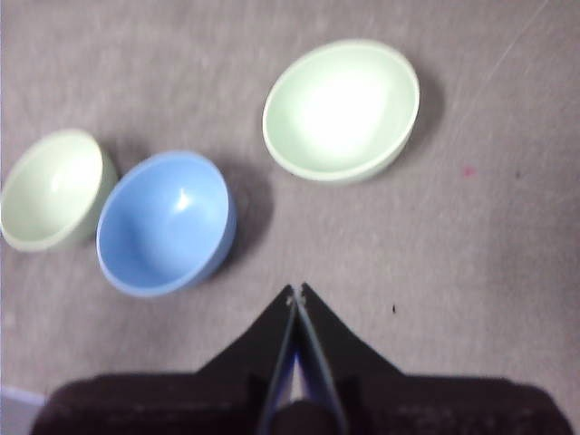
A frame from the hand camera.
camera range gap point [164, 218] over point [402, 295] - 100 mm.
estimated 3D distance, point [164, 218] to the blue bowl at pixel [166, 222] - 4 mm.
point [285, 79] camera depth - 381 mm.
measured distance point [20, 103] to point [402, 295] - 605 mm.
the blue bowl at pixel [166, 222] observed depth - 431 mm.
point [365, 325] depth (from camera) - 332 mm.
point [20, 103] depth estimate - 600 mm.
